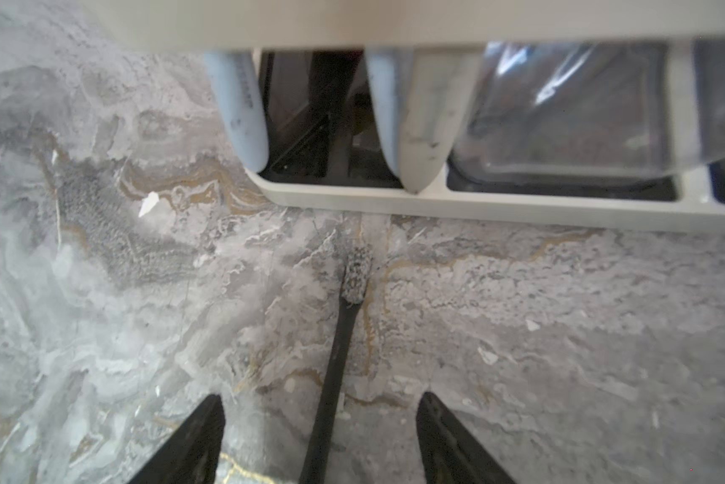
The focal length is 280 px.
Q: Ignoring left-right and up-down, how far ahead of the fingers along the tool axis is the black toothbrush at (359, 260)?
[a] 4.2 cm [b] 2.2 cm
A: a
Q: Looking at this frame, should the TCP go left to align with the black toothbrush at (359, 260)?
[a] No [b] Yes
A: a
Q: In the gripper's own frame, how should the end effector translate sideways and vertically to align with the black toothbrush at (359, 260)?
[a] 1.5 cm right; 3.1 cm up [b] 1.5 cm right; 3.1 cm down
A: a
